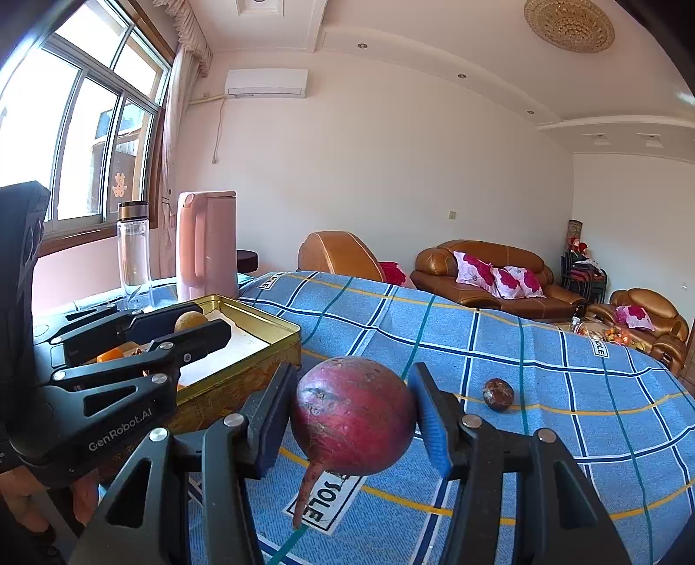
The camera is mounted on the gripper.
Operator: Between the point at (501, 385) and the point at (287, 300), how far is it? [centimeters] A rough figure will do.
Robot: A string stretched from the point at (287, 300) to the point at (501, 385) would measure 37cm.
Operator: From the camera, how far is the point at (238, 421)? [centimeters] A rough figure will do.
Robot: The z-distance from the camera to the point at (238, 421) is 7cm.
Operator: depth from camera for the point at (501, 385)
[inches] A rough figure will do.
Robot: The distance between the lens and the point at (501, 385) is 10in.
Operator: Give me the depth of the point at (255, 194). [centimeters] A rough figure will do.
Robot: From the viewpoint of this photo, the point at (255, 194) is 228cm away.
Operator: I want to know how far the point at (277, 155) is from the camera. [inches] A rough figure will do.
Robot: Looking through the camera, the point at (277, 155) is about 87in away.
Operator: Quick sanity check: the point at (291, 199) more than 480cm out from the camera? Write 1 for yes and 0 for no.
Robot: 0
